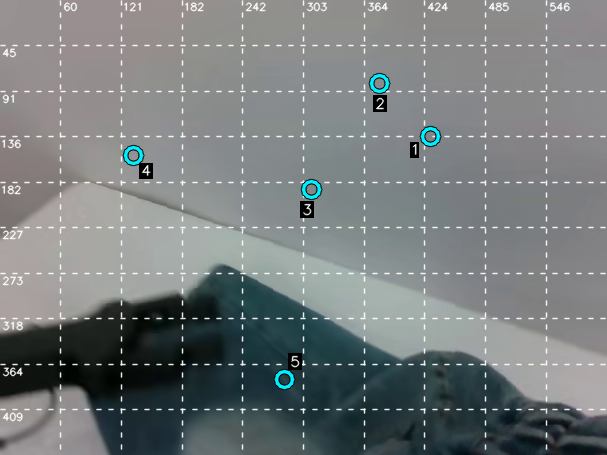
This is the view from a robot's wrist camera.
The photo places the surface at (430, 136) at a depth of 338 millimeters.
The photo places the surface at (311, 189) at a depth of 481 millimeters.
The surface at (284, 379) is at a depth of 458 millimeters.
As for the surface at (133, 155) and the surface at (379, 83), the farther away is the surface at (133, 155).
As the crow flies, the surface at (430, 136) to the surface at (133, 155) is 439 millimeters.
